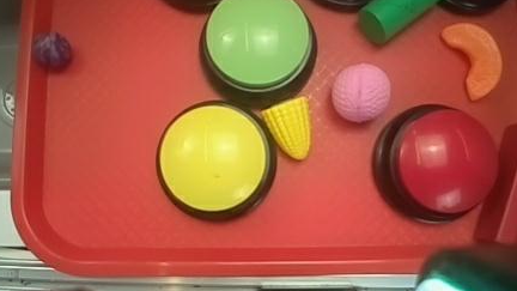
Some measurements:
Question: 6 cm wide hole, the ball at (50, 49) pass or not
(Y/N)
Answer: Y.

